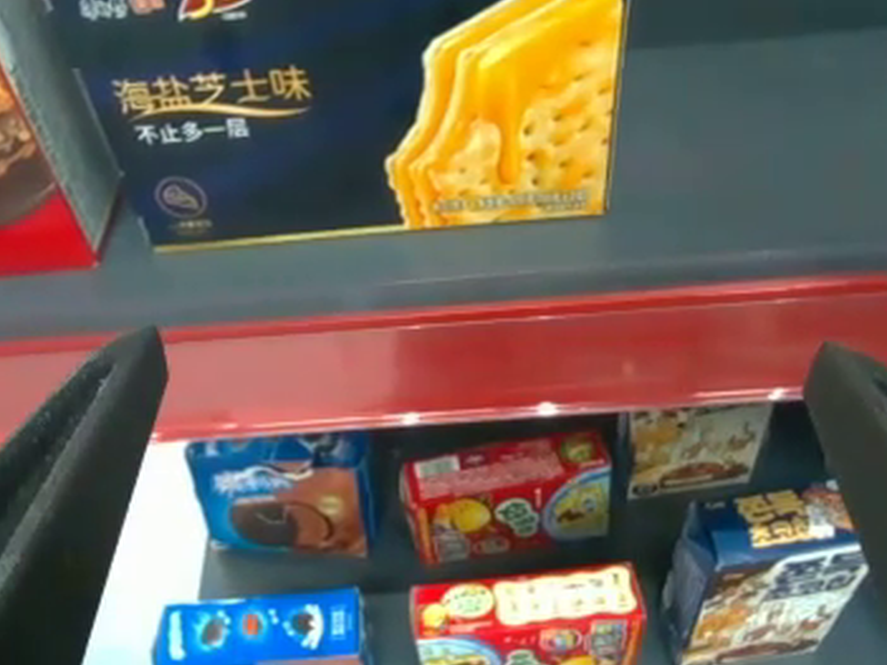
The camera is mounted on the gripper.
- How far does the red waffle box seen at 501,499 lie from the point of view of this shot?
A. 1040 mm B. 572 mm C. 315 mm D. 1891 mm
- B
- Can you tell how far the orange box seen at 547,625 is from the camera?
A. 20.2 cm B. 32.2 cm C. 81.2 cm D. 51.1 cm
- D
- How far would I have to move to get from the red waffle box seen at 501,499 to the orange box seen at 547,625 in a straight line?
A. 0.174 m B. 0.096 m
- B
